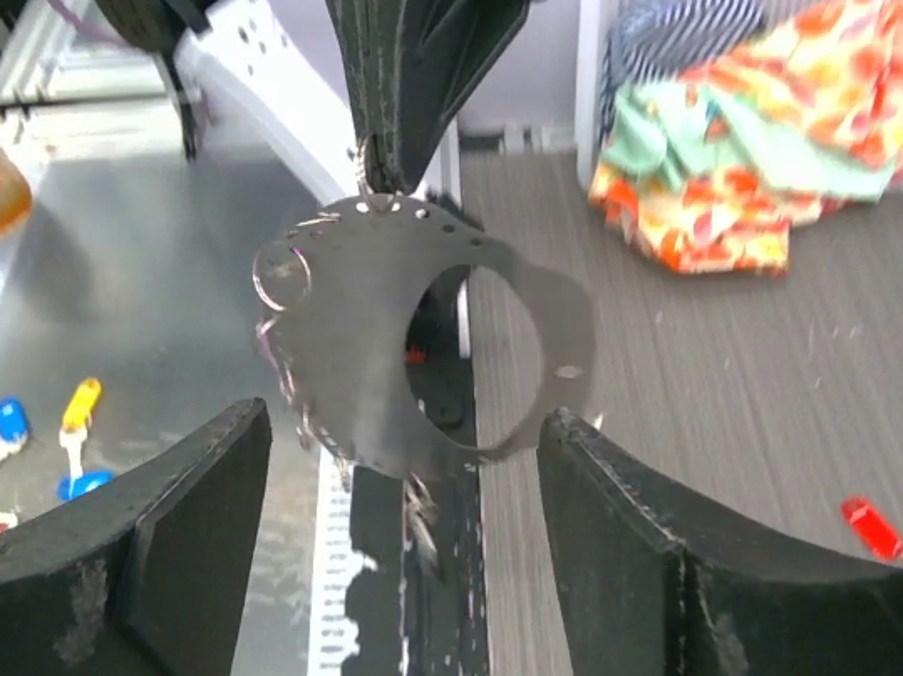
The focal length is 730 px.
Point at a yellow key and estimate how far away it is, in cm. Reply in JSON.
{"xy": [86, 395], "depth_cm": 64.0}
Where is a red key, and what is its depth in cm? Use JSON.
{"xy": [870, 524], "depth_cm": 53.1}
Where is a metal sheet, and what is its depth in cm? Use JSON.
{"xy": [129, 307], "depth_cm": 69.9}
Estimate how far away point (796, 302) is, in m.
0.644
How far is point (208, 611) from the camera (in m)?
0.108
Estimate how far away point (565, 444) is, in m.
0.122
